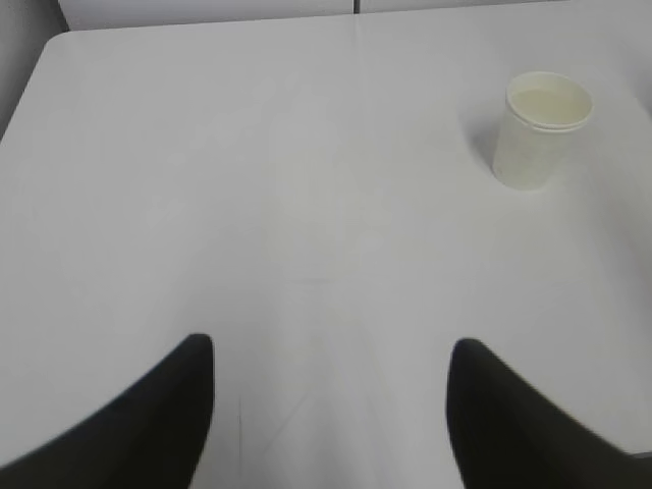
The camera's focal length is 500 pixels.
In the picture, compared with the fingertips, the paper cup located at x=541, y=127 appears higher.
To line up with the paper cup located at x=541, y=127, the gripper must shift right.
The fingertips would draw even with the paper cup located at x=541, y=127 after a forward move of 302 mm.
